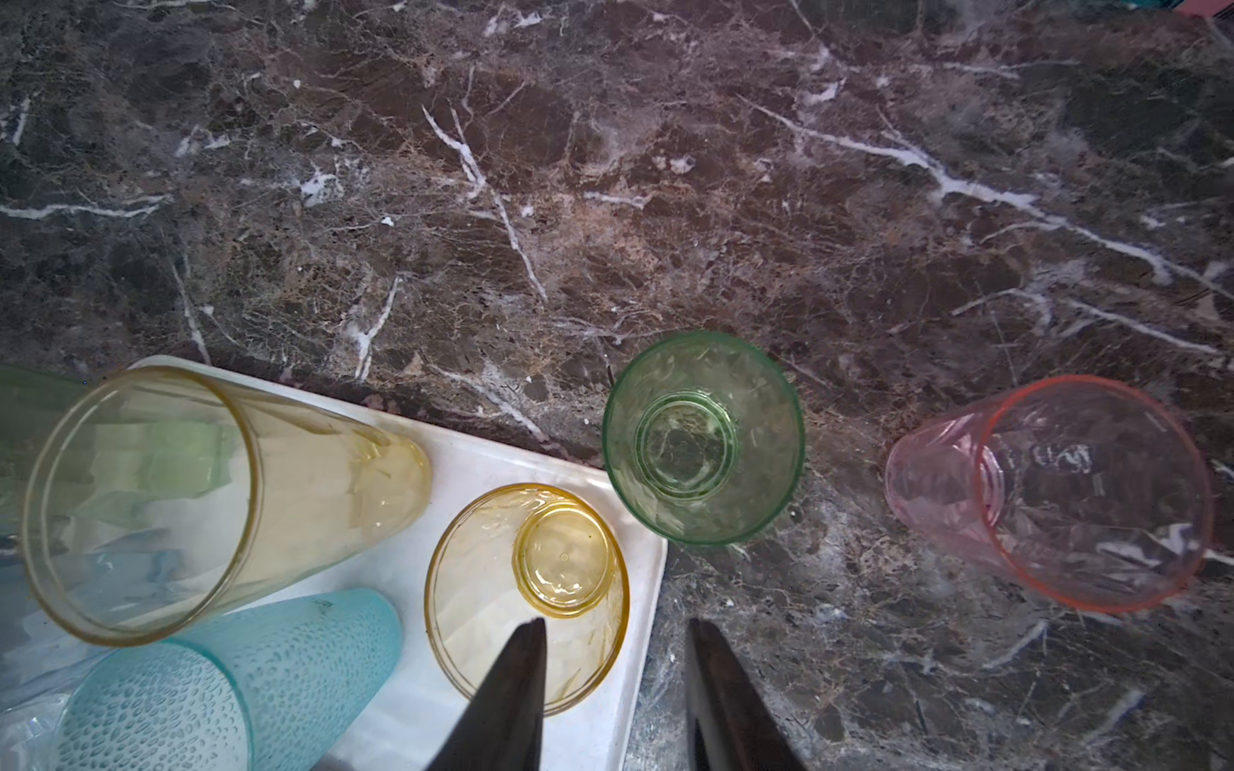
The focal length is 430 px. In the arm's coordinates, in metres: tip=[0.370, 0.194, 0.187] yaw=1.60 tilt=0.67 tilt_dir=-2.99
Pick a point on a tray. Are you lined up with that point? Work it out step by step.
Tray: at (396, 734)
Spot straight below the gripper: (633, 547)
Gap right in the picture: about -0.142 m
Gap up in the picture: about -0.102 m
Picture right, in the arm's axes = (cos(yaw), sin(yaw)) = (cos(1.60), sin(1.60)) = (-0.029, 1.000)
Picture up, in the arm's axes = (-sin(yaw), cos(yaw)) = (-1.000, -0.029)
Move = gap right * picture right + gap up * picture up = -0.142 * (-0.029, 1.000) + (-0.102) * (-1.000, -0.029) = (0.106, -0.139) m
Target = tip + move = (0.370, 0.194) + (0.106, -0.139) = (0.476, 0.055) m
Distance to move = sqrt(0.106^2 + (-0.139)^2) = 0.175 m
Lined up (within 0.02 m)? 0.175 >= 0.02, so no
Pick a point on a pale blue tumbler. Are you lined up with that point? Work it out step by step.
Pale blue tumbler: at (241, 694)
Spot straight below the gripper: (633, 547)
Gap right in the picture: about -0.136 m
Gap up in the picture: about -0.036 m
Picture right, in the arm's axes = (cos(yaw), sin(yaw)) = (cos(1.60), sin(1.60)) = (-0.029, 1.000)
Picture up, in the arm's axes = (-sin(yaw), cos(yaw)) = (-1.000, -0.029)
Move = gap right * picture right + gap up * picture up = -0.136 * (-0.029, 1.000) + (-0.036) * (-1.000, -0.029) = (0.040, -0.135) m
Target = tip + move = (0.370, 0.194) + (0.040, -0.135) = (0.410, 0.059) m
Distance to move = sqrt(0.040^2 + (-0.135)^2) = 0.141 m
Lined up (within 0.02 m)? 0.141 >= 0.02, so no
